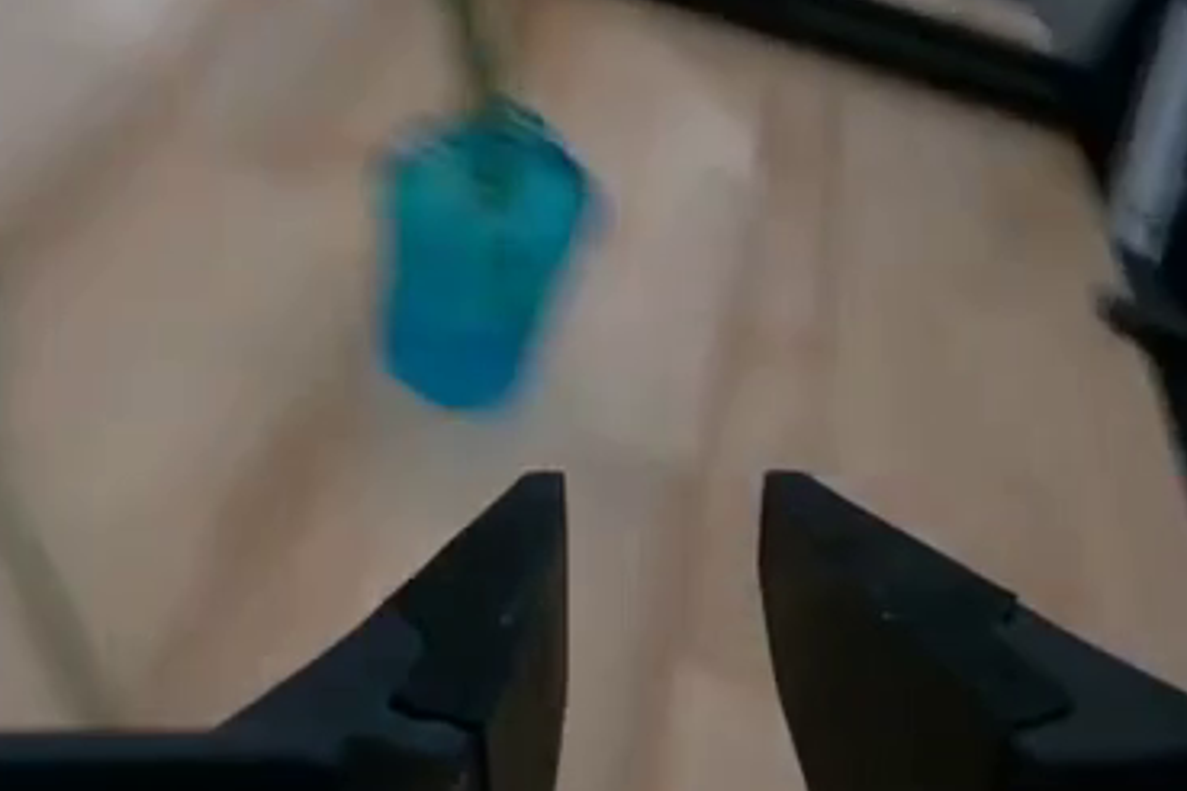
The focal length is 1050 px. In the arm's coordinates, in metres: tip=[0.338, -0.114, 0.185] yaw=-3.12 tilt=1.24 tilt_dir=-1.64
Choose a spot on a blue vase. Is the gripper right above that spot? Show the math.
Blue vase: pixel (477, 265)
Where the gripper would land: below the picture
Error right in the picture ≈ -0.014 m
Error up in the picture ≈ 0.185 m
Picture right, in the arm's axes = (cos(yaw), sin(yaw)) = (cos(-3.12), sin(-3.12)) = (-1.000, -0.022)
Picture up, in the arm's axes = (-sin(yaw), cos(yaw)) = (0.022, -1.000)
Move = error right × picture right + error up × picture up = -0.014 × (-1.000, -0.022) + 0.185 × (0.022, -1.000) = (0.018, -0.185) m
Target = tip + move = (0.338, -0.114) + (0.018, -0.185) = (0.356, -0.299) m
Distance to move = √(0.018² + (-0.185)²) = 0.186 m
Lined up (within 0.02 m)? 0.186 ≥ 0.02, so no
